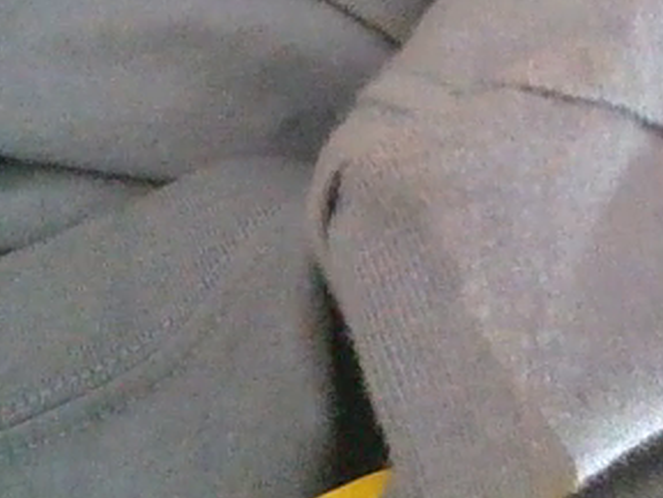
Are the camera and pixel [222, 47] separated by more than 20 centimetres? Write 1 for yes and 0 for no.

0

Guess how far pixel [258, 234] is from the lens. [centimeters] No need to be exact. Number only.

15

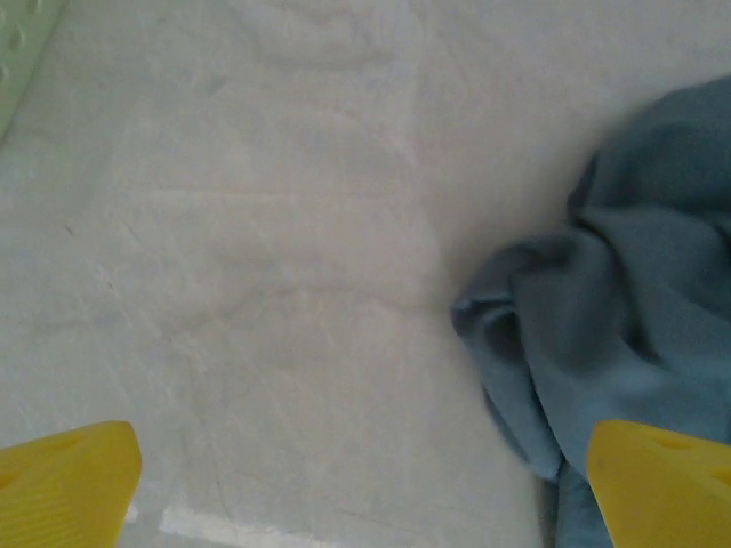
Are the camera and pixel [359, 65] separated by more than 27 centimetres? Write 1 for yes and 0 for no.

0

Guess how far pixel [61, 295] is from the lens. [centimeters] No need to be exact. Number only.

19

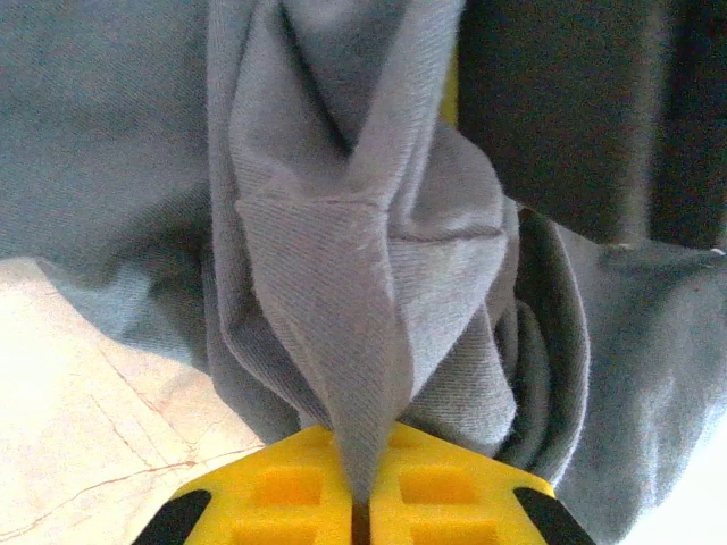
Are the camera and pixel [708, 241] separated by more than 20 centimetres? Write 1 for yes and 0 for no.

0

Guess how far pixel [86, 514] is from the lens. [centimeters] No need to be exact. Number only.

11

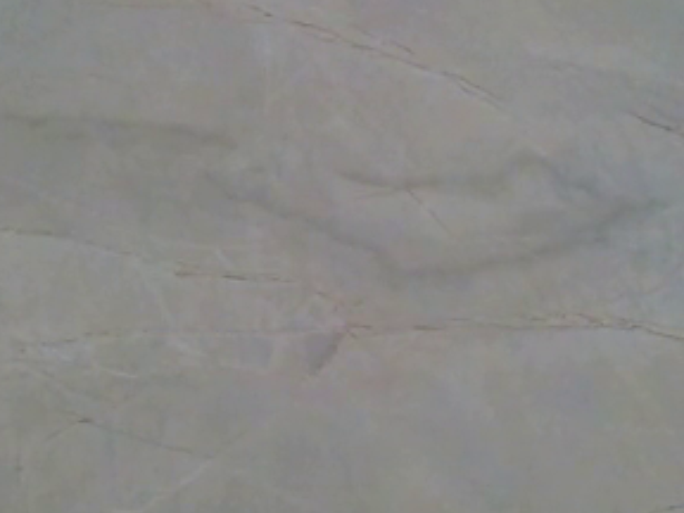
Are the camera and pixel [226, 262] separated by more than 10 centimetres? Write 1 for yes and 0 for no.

1

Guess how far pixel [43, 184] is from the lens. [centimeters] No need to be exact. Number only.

21

